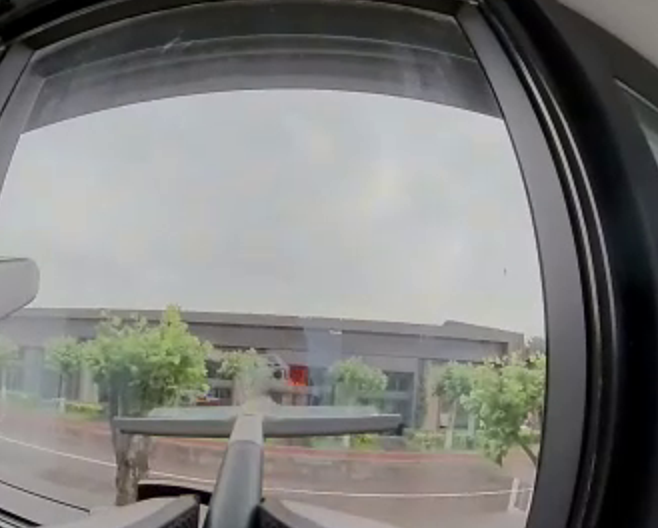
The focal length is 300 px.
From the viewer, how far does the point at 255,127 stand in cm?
38.8

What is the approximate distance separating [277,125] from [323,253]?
0.180 metres

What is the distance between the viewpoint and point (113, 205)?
1.111 feet

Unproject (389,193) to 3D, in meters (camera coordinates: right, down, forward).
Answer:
(0.072, -0.085, 0.383)

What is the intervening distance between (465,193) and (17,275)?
44.6cm

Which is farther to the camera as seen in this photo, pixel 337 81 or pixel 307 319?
pixel 337 81

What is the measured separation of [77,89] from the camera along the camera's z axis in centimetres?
38.2

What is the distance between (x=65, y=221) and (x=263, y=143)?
28.7cm

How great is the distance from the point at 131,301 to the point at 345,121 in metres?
0.351

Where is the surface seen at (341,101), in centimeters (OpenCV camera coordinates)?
(2.3, -21.7, 41.3)

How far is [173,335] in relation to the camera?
0.304 m

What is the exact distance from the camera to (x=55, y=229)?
31.9 centimetres

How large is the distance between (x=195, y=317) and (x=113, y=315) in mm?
109

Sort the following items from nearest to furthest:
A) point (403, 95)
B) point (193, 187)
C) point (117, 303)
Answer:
point (117, 303)
point (193, 187)
point (403, 95)

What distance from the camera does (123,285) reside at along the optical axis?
0.313 metres

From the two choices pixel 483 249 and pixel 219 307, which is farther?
pixel 483 249

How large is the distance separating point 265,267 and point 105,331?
213 millimetres

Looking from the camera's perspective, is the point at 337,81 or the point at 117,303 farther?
the point at 337,81

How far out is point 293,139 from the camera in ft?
1.273

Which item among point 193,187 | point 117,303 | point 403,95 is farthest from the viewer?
point 403,95

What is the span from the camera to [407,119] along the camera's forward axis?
0.420 metres

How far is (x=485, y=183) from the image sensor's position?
412 mm

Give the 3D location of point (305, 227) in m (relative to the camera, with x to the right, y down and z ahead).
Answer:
(-0.026, -0.043, 0.357)
